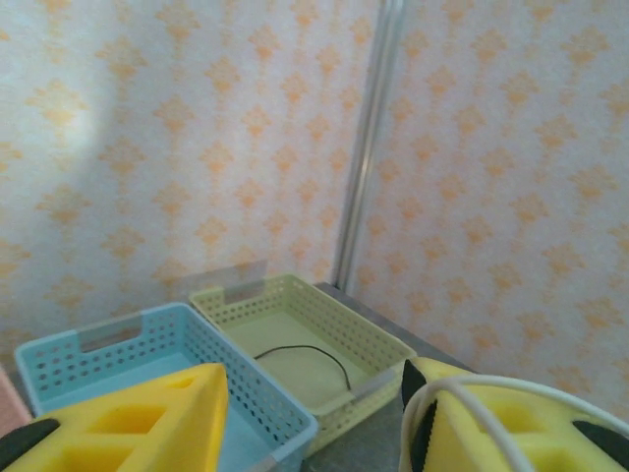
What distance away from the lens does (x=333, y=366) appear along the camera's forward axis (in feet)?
2.004

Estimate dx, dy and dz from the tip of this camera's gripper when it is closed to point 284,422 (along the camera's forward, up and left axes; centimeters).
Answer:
(33.4, -17.1, 2.9)

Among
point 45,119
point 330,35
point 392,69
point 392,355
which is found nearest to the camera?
point 45,119

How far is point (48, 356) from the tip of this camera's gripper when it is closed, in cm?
48.6

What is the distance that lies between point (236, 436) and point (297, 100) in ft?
1.756

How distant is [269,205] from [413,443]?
65.8cm

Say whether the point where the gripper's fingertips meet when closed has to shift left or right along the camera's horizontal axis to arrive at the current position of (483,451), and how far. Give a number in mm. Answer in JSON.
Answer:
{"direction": "right", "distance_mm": 24}

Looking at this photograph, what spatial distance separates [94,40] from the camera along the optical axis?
1.486 ft

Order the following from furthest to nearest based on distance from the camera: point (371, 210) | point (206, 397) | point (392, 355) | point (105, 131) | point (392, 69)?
1. point (371, 210)
2. point (392, 69)
3. point (392, 355)
4. point (105, 131)
5. point (206, 397)

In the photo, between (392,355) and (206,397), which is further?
(392,355)

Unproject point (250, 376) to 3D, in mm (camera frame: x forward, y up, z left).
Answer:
(468, -169, 72)

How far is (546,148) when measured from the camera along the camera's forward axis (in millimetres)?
600

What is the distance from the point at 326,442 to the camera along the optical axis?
466 millimetres

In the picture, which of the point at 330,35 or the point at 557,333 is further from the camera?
the point at 330,35

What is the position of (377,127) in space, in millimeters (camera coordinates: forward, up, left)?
(810, 230, -143)

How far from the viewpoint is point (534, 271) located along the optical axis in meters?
0.636

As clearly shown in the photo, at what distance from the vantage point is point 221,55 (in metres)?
0.563

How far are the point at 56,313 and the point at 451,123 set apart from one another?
70.7 centimetres

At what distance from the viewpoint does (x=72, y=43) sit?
1.442 feet

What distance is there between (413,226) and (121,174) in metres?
0.543

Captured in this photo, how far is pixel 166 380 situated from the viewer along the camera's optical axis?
81 millimetres

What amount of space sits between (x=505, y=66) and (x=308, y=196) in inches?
16.21

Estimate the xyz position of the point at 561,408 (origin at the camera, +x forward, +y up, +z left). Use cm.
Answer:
(6.6, -2.9, -4.3)

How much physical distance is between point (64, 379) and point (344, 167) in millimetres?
615

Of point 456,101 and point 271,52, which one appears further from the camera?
point 456,101

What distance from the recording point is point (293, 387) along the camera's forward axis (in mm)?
552

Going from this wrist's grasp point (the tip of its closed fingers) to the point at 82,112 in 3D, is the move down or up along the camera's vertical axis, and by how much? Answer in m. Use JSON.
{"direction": "up", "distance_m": 0.187}
